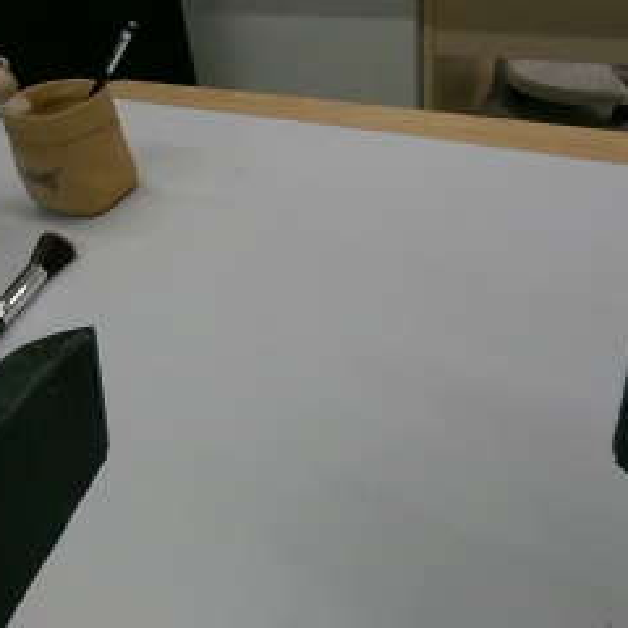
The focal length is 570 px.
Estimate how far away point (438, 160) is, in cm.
41.3
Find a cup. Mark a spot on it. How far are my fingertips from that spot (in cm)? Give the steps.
Where the fingertips would meet: pixel (352, 346), depth ≈ 11.2 cm
Cup: pixel (74, 163), depth ≈ 38.7 cm
Forward = object depth - fingertip depth = 38.7 - 11.2 = 27.5 cm
Right of the fingertips ≈ -16.8 cm
Down from the fingertips ≈ -10.9 cm
Straight-line distance = sqrt(forward^2 + right^2 + down^2) = sqrt(27.5^2 + (-16.8)^2 + (-10.9)^2) = 34.0 cm
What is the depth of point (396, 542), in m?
0.204
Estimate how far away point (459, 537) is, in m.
0.202
